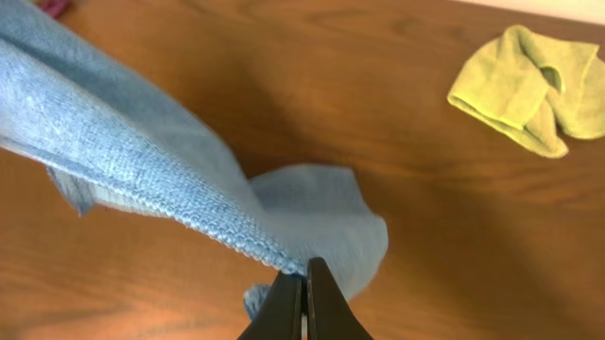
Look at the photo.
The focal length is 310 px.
Compared with pixel (437, 253), is pixel (287, 59) farther from the camera? Format: JSON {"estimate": true}
Give the 3D distance separating pixel (373, 183) and pixel (437, 253). Answer in metres. No need to be exact. Format: JSON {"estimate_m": 0.10}
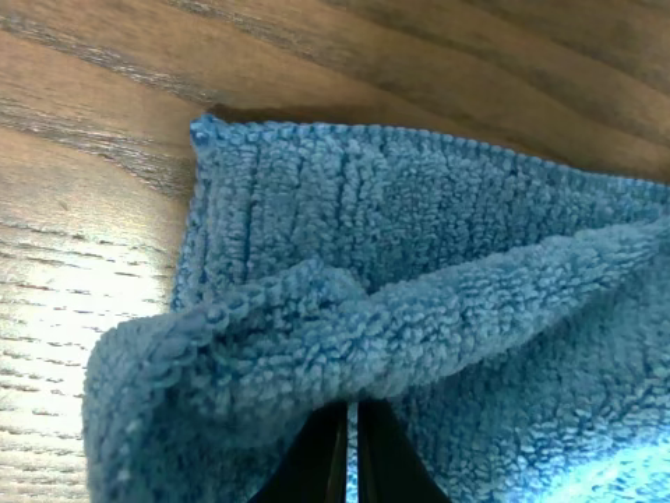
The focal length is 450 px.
Give the 3D distance separating pixel (197, 63) and pixel (9, 83). Answer in metres. No need to be exact. Format: JSON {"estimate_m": 0.03}
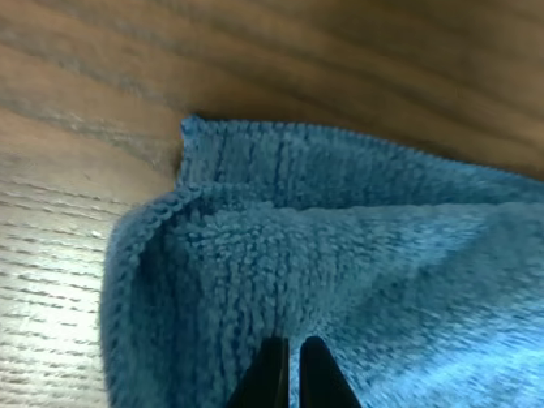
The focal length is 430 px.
Give the 3D distance separating pixel (59, 286) and pixel (465, 99). Answer in metres. No need to be exact. Format: JSON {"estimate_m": 0.13}
